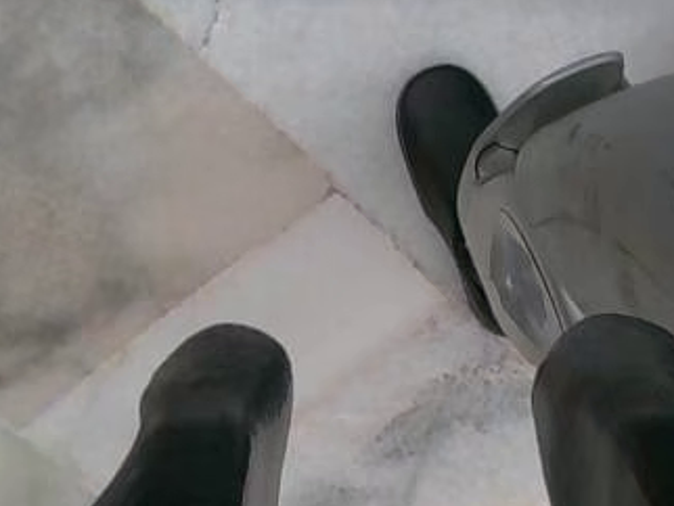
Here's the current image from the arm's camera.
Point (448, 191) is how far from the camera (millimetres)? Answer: 549 mm
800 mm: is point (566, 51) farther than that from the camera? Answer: no
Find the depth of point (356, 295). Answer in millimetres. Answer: 595 mm
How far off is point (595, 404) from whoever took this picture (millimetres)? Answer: 83 mm
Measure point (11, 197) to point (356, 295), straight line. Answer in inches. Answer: 9.7 in
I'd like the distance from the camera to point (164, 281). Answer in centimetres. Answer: 59.6 cm
